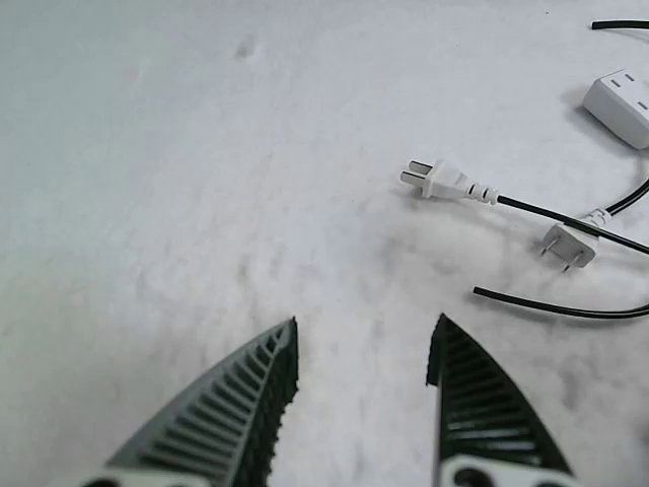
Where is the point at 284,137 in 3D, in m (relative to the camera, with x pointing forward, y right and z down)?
(0.288, -0.026, -0.067)

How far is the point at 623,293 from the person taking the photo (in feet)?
0.725

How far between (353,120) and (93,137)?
0.543 feet

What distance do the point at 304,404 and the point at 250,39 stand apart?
0.274m

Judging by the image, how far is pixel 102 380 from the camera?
204 mm

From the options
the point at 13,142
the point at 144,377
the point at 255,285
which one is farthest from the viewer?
the point at 13,142

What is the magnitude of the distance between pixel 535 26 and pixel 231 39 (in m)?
0.230

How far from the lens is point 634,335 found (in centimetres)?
20.9

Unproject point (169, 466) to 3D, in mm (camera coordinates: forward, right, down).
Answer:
(80, -27, 38)

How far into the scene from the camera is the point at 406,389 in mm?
199

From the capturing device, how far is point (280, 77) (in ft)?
1.052

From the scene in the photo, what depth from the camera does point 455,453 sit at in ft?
0.270

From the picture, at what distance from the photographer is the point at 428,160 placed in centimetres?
27.3

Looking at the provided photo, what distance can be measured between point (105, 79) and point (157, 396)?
23.5 cm

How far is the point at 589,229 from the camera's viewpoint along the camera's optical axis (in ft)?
0.745

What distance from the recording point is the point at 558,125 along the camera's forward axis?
0.940 feet

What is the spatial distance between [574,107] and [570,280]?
0.437ft

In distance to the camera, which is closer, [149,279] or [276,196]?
[149,279]

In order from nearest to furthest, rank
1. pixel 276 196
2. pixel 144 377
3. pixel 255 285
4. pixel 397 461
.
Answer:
pixel 397 461, pixel 144 377, pixel 255 285, pixel 276 196

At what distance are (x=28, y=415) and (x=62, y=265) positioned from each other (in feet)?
0.250

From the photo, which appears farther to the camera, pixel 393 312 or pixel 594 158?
pixel 594 158

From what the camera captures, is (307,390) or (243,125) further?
(243,125)

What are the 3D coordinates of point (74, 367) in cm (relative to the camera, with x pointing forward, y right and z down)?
(20.8, -11.4, 5.6)
